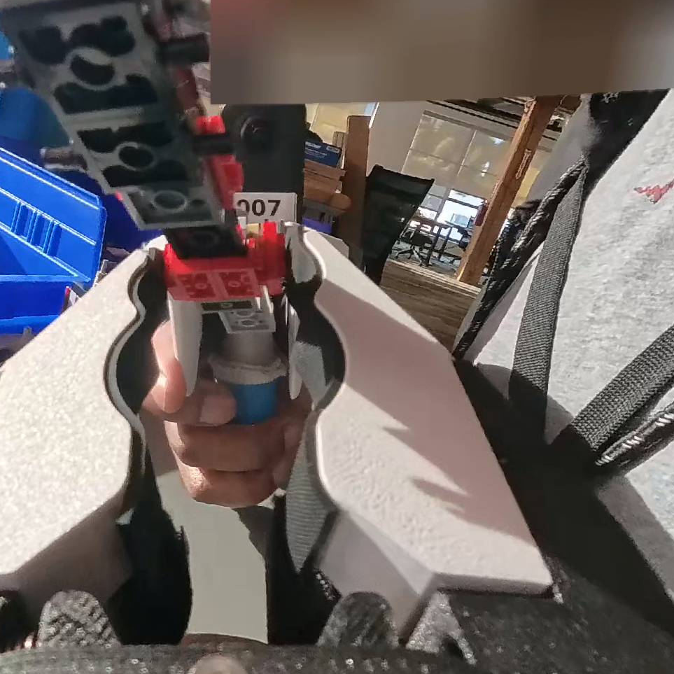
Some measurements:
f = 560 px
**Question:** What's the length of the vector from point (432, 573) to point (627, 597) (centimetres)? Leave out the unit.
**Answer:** 2.1

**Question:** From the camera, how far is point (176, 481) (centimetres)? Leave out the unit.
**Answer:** 29.1

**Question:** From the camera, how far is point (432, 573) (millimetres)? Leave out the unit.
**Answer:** 69

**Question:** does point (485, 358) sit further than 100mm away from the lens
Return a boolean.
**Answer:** True

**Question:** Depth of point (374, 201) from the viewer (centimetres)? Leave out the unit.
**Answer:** 250.3

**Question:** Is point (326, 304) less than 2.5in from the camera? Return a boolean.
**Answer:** False

